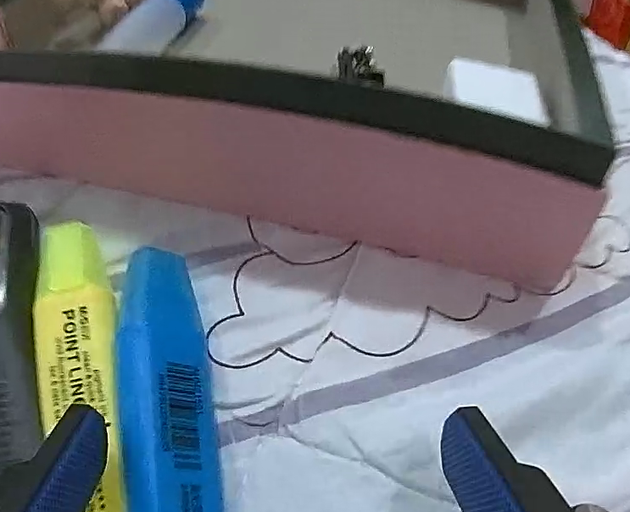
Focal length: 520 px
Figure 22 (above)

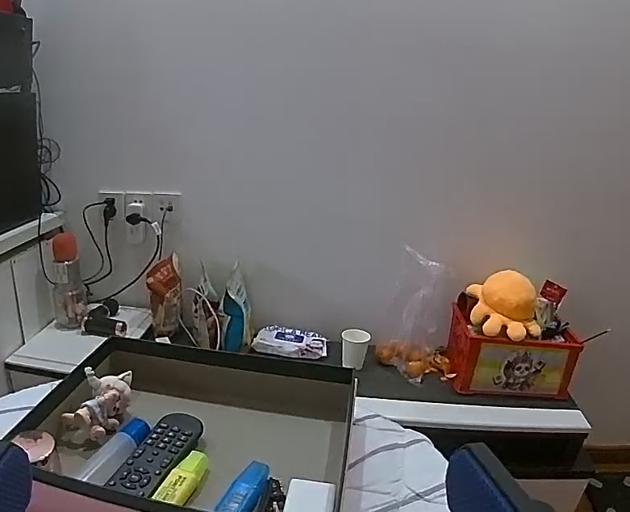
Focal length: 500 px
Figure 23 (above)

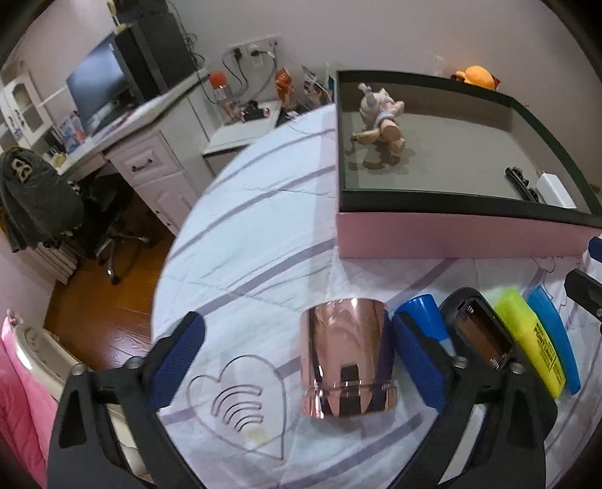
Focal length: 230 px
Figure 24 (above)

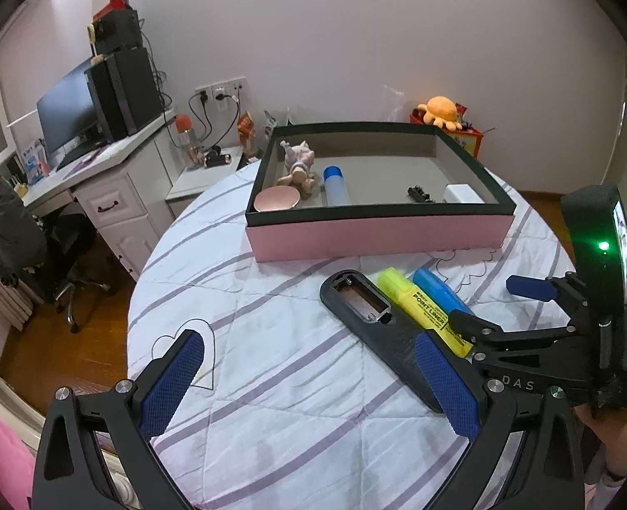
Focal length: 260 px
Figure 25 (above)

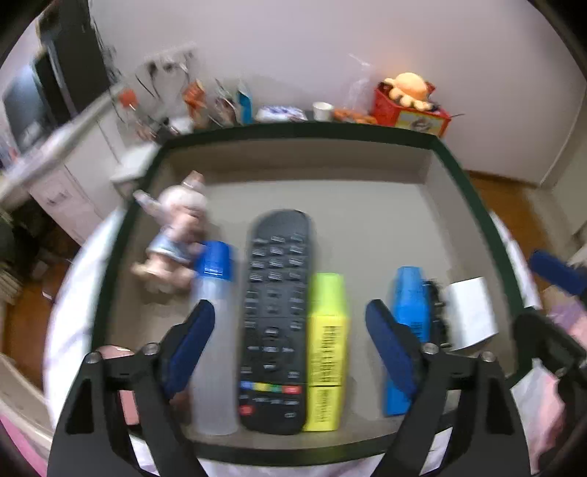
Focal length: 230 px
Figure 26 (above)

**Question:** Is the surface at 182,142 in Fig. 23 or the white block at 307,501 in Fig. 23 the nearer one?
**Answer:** Should be the white block at 307,501 in Fig. 23.

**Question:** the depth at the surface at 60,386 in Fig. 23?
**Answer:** Looks like 42.0 centimeters.

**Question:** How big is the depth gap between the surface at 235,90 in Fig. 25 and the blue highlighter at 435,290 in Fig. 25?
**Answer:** Estimated 74.6 centimeters.

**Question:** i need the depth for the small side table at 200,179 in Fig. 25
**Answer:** Somewhere near 95.6 centimeters.

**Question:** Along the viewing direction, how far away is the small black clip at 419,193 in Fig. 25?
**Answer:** 28.9 centimeters from the camera.

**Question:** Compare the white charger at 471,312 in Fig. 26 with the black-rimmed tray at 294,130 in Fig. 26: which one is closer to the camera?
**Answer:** Closer: the white charger

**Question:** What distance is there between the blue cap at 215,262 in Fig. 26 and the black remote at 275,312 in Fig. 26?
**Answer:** It comes to 5.0 centimeters.

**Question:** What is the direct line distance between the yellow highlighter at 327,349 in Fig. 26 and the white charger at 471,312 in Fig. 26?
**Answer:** Estimated: 11.0 centimeters.

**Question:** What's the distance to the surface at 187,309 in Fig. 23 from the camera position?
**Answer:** Maybe 132.7 centimeters.

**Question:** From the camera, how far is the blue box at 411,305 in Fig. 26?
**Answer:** I'd estimate 12.9 centimeters.

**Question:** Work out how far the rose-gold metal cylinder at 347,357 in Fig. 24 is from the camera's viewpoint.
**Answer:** Looks like 8.4 centimeters.

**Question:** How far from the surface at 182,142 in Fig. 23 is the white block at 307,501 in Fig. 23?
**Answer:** My estimate is 109.2 centimeters.

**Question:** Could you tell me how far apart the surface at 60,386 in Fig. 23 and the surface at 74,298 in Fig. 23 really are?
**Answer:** My estimate is 89.9 centimeters.

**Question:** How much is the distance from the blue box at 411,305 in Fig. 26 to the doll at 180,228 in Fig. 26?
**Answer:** About 15.8 centimeters, straight-line.

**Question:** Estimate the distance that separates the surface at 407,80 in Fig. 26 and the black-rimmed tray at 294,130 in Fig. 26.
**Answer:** It's about 84.4 centimeters.

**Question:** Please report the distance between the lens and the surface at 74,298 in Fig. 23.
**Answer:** About 122.4 centimeters.

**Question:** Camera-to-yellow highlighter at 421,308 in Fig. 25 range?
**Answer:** It's 19.0 centimeters away.

